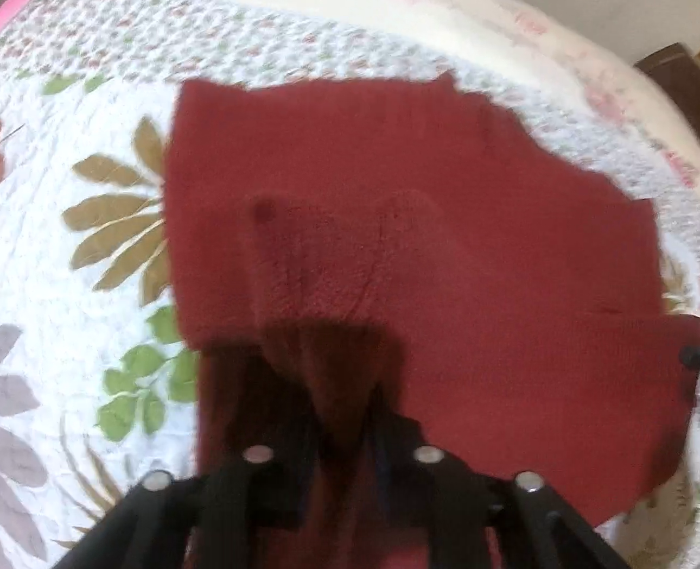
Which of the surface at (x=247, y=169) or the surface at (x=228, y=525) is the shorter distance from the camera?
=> The surface at (x=228, y=525).
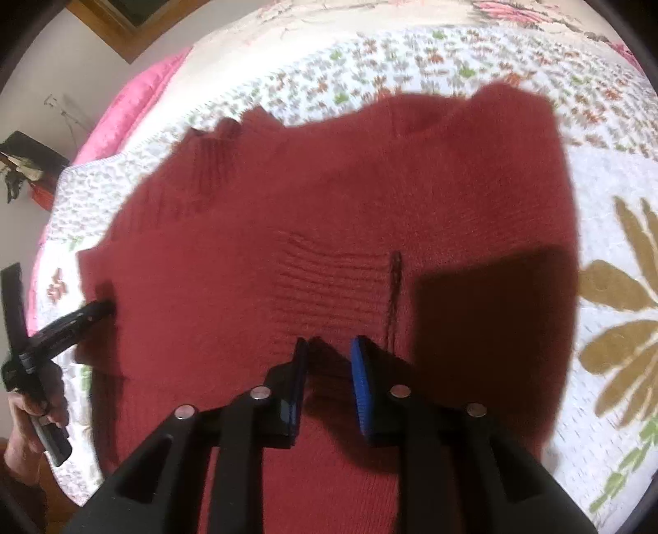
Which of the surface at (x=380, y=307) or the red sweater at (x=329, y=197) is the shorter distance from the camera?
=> The surface at (x=380, y=307).
